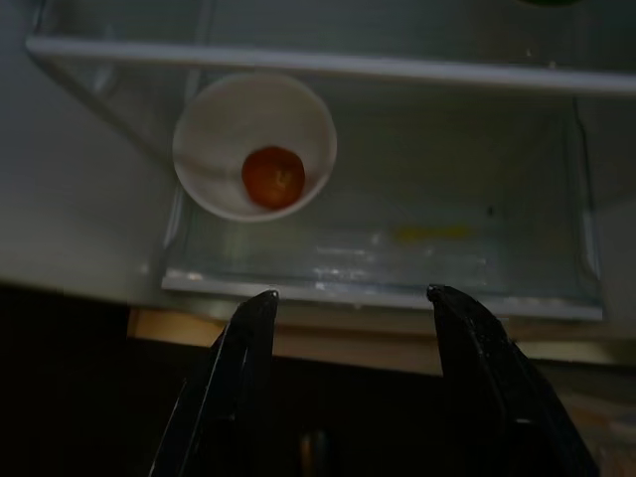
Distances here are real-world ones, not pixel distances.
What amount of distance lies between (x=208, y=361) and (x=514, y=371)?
0.057 meters

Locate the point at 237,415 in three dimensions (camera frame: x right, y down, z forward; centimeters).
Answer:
(-1.4, 3.1, 6.9)

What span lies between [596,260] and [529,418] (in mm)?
296

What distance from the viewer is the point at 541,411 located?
0.216ft

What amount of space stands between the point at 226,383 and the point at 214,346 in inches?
0.48

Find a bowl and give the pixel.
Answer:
(254,145)

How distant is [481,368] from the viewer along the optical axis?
76 mm

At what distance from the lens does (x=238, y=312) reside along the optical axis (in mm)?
97

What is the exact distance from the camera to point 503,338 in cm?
8.0

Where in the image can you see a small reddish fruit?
(273, 175)

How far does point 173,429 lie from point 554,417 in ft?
0.203

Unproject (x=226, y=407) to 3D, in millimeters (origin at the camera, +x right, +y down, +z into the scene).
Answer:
(-16, 30, 69)

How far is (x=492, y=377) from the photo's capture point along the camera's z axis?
0.073m

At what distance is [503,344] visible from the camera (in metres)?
0.078

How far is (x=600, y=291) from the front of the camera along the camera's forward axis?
0.991ft

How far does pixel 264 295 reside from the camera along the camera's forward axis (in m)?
0.103
